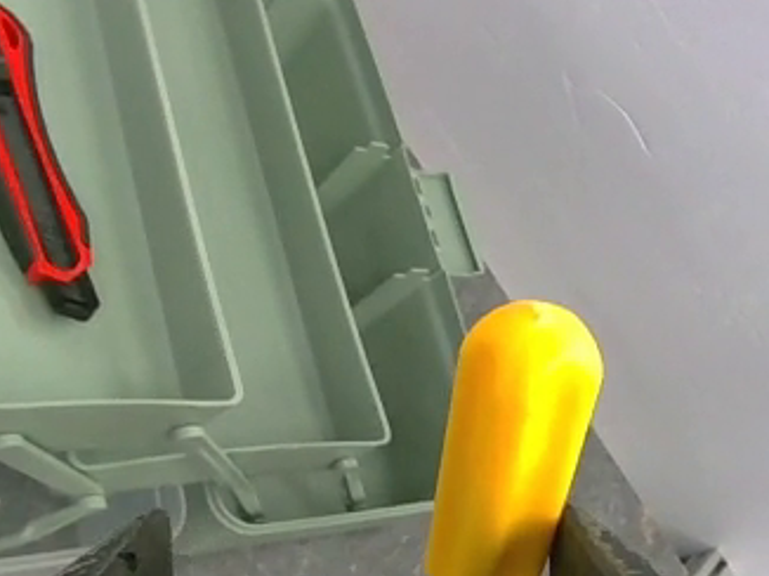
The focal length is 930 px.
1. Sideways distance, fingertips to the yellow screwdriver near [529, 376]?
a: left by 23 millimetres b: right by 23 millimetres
b
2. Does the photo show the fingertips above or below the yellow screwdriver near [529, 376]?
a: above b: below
b
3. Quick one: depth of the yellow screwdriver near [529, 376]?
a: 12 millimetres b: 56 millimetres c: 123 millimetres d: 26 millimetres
c
